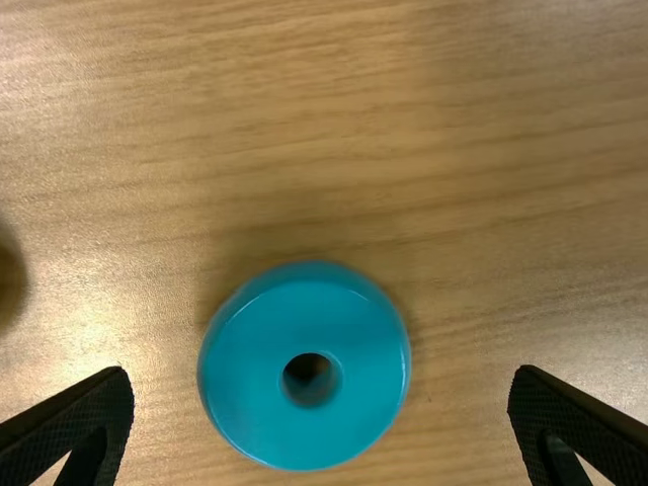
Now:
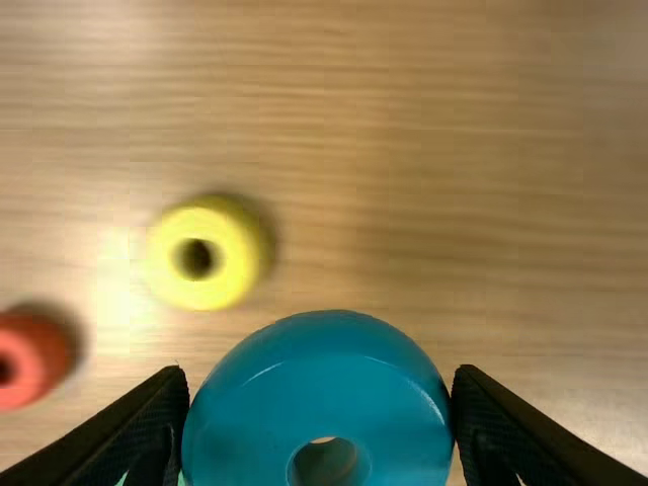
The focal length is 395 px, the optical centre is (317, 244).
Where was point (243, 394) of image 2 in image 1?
moved
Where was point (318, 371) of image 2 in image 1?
moved
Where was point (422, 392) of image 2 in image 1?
moved
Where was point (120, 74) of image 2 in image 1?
out of view
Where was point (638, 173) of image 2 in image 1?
[506, 46]
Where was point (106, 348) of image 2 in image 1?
out of view
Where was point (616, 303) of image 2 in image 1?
[528, 236]
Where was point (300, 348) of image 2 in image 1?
moved
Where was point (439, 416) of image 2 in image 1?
moved
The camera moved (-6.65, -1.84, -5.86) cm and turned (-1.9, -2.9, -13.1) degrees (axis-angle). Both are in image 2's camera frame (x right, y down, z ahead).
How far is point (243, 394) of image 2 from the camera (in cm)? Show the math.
In image 1: it moved, so can't triangulate
Estimated depth ≈ 7.7 cm
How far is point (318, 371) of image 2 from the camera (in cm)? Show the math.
In image 1: it moved, so can't triangulate
Estimated depth ≈ 7.7 cm
